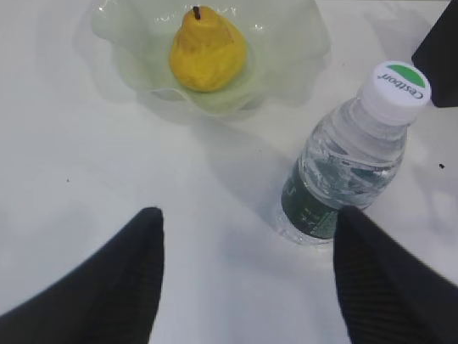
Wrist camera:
Input: Can I get the width of the yellow pear at pixel <207, 51>? Report lengths in millimeters. Tell me briefly.
Output: I'd estimate 72 mm.
Input: From this vantage point, how far off is the yellow pear at pixel <207, 51>? Report lengths in millimeters. Tell me briefly.
Output: Its depth is about 361 mm.
